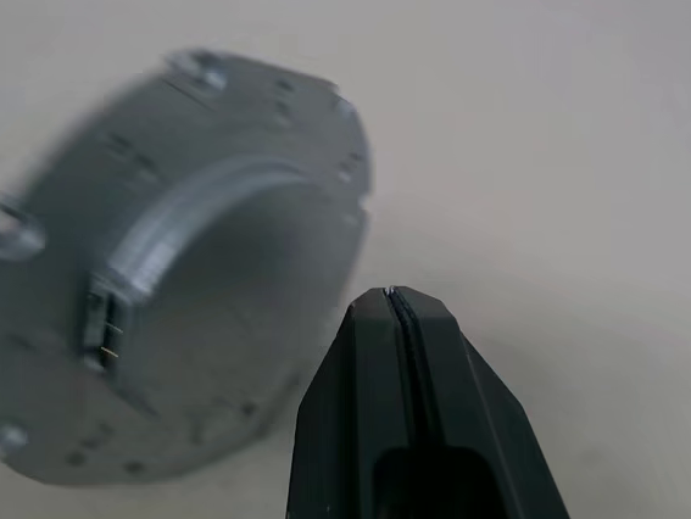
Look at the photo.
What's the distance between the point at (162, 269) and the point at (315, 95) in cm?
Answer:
4 cm
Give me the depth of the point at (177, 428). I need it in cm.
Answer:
10 cm
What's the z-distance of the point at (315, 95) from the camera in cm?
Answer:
9 cm
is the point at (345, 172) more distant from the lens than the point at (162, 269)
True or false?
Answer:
true
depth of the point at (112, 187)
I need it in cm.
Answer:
8 cm
